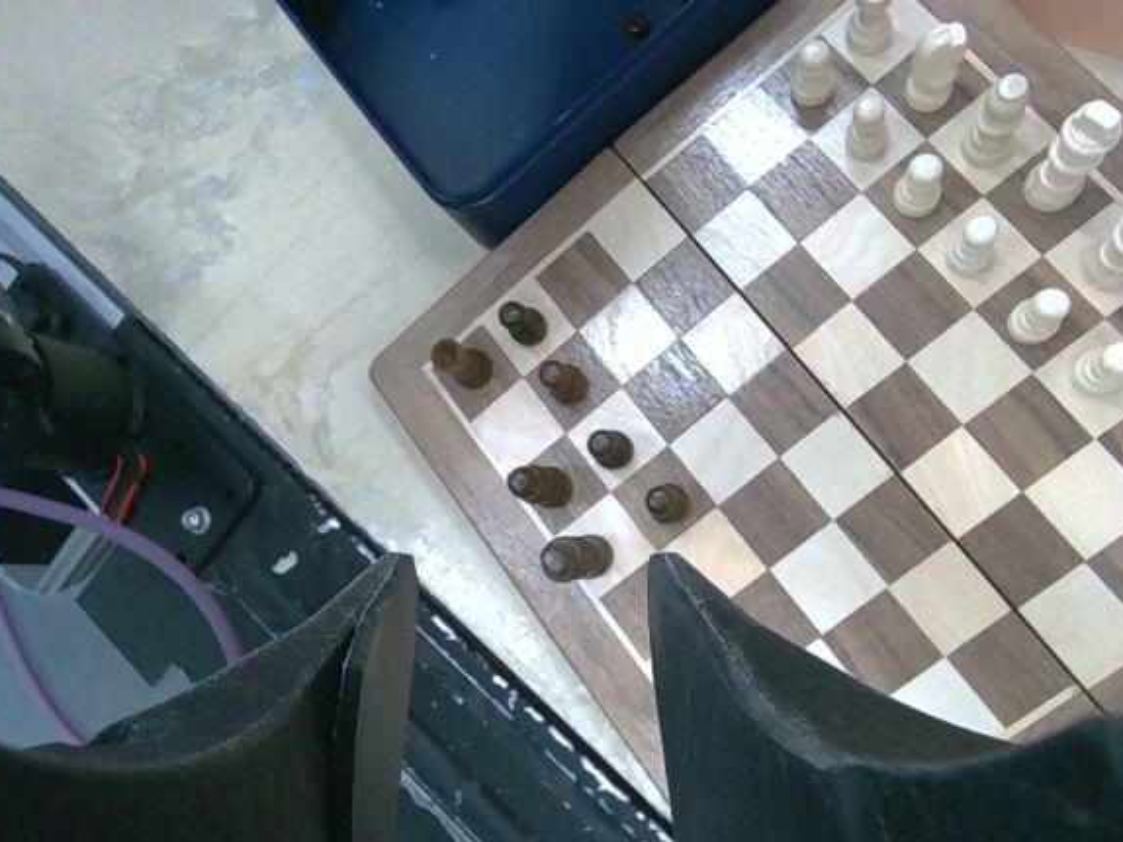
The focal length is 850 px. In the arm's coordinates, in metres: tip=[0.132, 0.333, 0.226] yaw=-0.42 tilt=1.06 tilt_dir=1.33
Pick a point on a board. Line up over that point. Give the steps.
Board: pixel (936, 523)
Going straight down, the gripper lands at: (690, 585)
Offset right in the image: about 0.089 m
Offset up in the image: about 0.021 m
Image right, in the arm's axes = (cos(yaw), sin(yaw)) = (cos(-0.42), sin(-0.42)) = (0.913, -0.408)
Image up, in the arm's axes = (-sin(yaw), cos(yaw)) = (0.408, 0.913)
Move = offset right * image right + offset up * image up = 0.089 * (0.913, -0.408) + 0.021 * (0.408, 0.913) = (0.090, -0.017) m
Target = tip + move = (0.132, 0.333) + (0.090, -0.017) = (0.222, 0.316) m
Distance to move = sqrt(0.090^2 + (-0.017)^2) = 0.092 m
Already lined up (within 0.02 m)? 0.092 >= 0.02, so no
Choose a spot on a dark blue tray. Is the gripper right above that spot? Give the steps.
Dark blue tray: pixel (497, 87)
Going straight down, the gripper lands at: (690, 585)
Offset right in the image: about -0.084 m
Offset up in the image: about 0.233 m
Image right, in the arm's axes = (cos(yaw), sin(yaw)) = (cos(-0.42), sin(-0.42)) = (0.913, -0.408)
Image up, in the arm's axes = (-sin(yaw), cos(yaw)) = (0.408, 0.913)
Move = offset right * image right + offset up * image up = -0.084 * (0.913, -0.408) + 0.233 * (0.408, 0.913) = (0.018, 0.247) m
Target = tip + move = (0.132, 0.333) + (0.018, 0.247) = (0.150, 0.580) m
Distance to move = sqrt(0.018^2 + 0.247^2) = 0.248 m
Lined up (within 0.02 m)? 0.248 >= 0.02, so no
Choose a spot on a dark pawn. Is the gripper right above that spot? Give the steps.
Dark pawn: pixel (458, 361)
Going straight down, the gripper lands at: (690, 585)
Offset right in the image: about -0.084 m
Offset up in the image: about 0.088 m
Image right, in the arm's axes = (cos(yaw), sin(yaw)) = (cos(-0.42), sin(-0.42)) = (0.913, -0.408)
Image up, in the arm's axes = (-sin(yaw), cos(yaw)) = (0.408, 0.913)
Move = offset right * image right + offset up * image up = -0.084 * (0.913, -0.408) + 0.088 * (0.408, 0.913) = (-0.041, 0.115) m
Target = tip + move = (0.132, 0.333) + (-0.041, 0.115) = (0.091, 0.448) m
Distance to move = sqrt((-0.041)^2 + 0.115^2) = 0.122 m
Lined up (within 0.02 m)? 0.122 >= 0.02, so no
